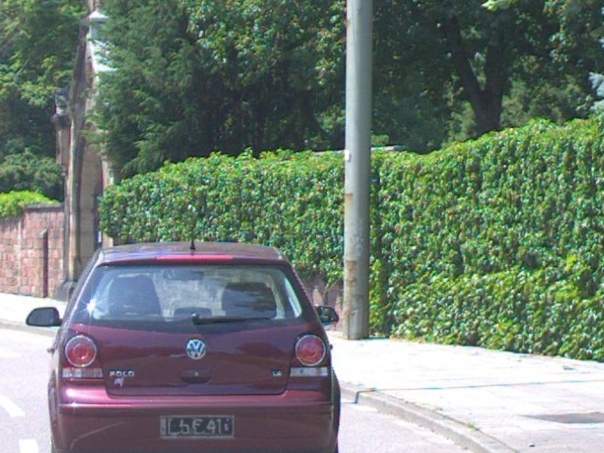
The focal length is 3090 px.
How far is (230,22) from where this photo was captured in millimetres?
50549

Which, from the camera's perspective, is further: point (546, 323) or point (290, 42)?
point (290, 42)

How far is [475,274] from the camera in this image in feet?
119

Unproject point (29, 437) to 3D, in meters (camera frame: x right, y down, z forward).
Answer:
(-2.11, 1.61, 23.84)

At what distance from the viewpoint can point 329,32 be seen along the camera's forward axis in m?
50.4

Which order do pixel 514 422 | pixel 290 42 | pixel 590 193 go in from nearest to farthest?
1. pixel 514 422
2. pixel 590 193
3. pixel 290 42

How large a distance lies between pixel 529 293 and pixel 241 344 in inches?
693

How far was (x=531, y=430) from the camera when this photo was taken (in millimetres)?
22497

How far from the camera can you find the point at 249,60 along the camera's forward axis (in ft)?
170

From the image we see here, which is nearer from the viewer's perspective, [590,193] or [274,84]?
[590,193]

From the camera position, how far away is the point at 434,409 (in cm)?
2514

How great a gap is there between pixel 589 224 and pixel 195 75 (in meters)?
21.5

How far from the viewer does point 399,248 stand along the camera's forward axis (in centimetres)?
3894

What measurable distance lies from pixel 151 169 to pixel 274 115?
2802mm

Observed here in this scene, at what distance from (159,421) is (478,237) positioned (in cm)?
2010

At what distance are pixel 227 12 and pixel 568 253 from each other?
18537mm

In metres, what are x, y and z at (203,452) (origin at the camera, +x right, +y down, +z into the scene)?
(-0.51, 1.17, 16.14)

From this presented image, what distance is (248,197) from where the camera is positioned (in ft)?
154

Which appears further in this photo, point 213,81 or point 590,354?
point 213,81

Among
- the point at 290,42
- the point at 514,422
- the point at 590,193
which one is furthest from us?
the point at 290,42

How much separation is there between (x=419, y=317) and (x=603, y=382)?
10467mm

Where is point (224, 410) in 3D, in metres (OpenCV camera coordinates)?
(-0.41, 0.96, 16.21)

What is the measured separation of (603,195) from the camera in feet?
104
